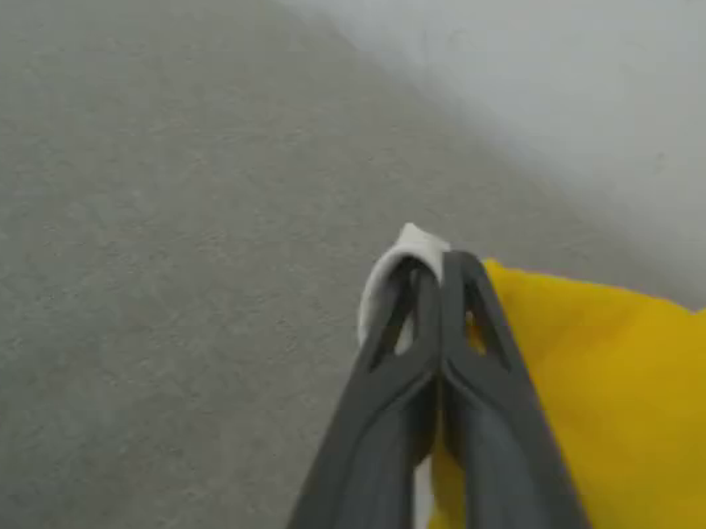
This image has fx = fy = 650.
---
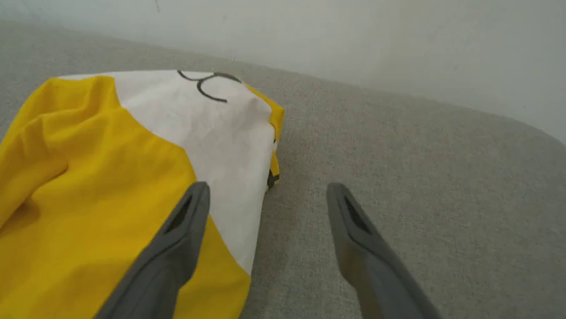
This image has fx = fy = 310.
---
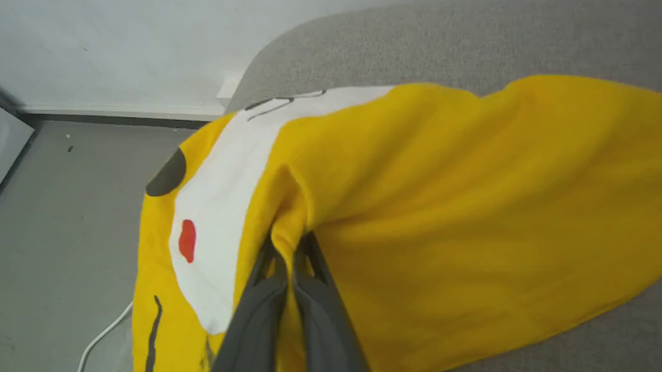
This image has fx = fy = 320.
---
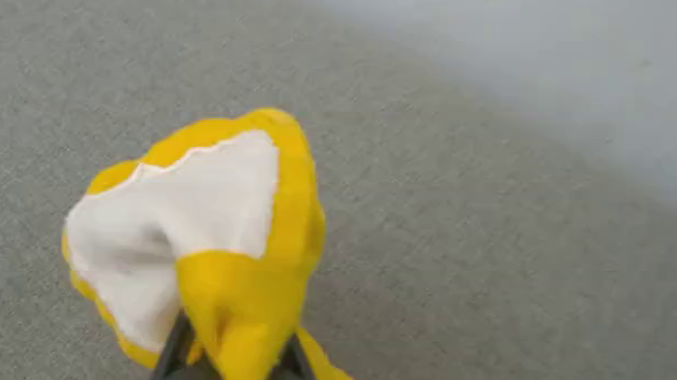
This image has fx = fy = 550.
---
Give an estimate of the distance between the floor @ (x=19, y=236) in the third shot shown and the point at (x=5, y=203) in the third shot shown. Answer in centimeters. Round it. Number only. 18
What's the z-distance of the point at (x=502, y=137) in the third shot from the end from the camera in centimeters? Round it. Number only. 32
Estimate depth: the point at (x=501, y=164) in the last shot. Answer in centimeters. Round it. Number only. 30
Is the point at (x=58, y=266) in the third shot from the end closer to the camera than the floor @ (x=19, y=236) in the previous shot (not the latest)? yep
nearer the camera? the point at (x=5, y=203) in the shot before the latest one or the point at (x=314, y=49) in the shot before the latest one point at (x=314, y=49) in the shot before the latest one
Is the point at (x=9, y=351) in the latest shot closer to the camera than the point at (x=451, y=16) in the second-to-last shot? yep
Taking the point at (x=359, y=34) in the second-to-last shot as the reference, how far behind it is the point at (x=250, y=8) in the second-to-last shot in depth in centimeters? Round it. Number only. 16
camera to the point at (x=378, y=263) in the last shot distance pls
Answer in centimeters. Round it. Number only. 24
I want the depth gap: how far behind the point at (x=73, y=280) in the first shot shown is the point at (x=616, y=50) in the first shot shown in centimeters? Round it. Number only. 11
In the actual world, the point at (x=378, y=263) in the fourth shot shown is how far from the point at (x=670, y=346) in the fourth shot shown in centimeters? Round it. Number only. 12
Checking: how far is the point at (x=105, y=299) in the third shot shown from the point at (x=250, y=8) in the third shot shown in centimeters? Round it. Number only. 71
